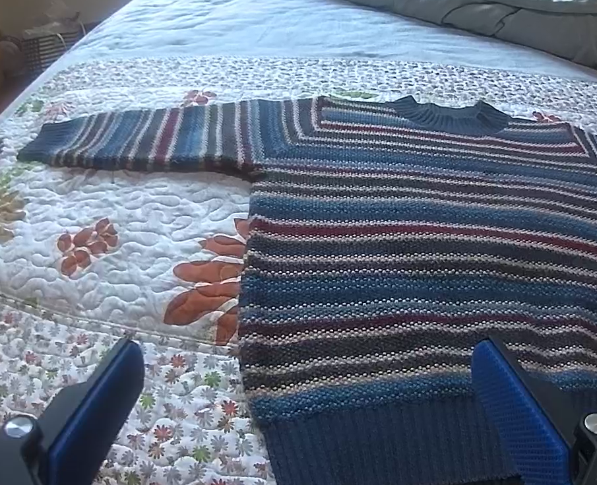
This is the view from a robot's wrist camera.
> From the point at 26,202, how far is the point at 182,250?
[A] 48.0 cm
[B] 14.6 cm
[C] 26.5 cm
[C]
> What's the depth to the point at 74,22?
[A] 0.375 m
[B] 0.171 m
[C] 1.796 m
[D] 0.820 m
[C]
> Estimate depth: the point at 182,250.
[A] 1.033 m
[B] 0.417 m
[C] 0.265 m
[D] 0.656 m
[B]
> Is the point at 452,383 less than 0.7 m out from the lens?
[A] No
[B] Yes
[B]
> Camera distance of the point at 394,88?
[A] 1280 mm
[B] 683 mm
[B]
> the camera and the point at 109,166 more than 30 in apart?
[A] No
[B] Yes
[A]
